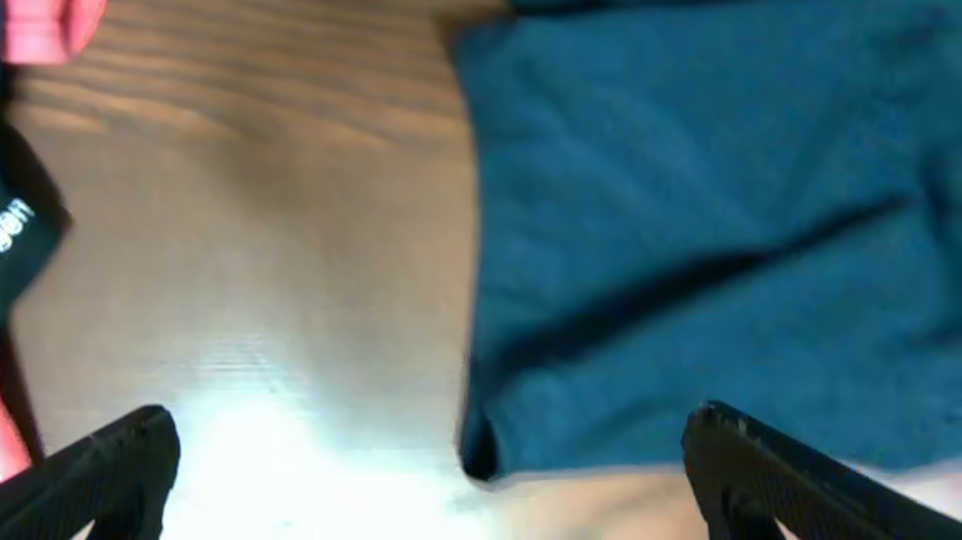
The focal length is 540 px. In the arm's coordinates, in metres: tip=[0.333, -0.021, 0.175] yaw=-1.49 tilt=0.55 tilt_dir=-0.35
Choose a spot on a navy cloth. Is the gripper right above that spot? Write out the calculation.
Navy cloth: at (716, 105)
Spot straight below the gripper: (340, 320)
Error right in the picture ≈ 0.222 m
Error up in the picture ≈ 0.127 m
Picture right, in the arm's axes = (cos(yaw), sin(yaw)) = (cos(-1.49), sin(-1.49)) = (0.081, -0.997)
Picture up, in the arm's axes = (-sin(yaw), cos(yaw)) = (0.997, 0.081)
Move = error right × picture right + error up × picture up = 0.222 × (0.081, -0.997) + 0.127 × (0.997, 0.081) = (0.145, -0.211) m
New position = tip + move = (0.333, -0.021) + (0.145, -0.211) = (0.478, -0.232) m
Distance to move = √(0.145² + (-0.211)²) = 0.256 m
Lined up (within 0.02 m)? 0.256 ≥ 0.02, so no
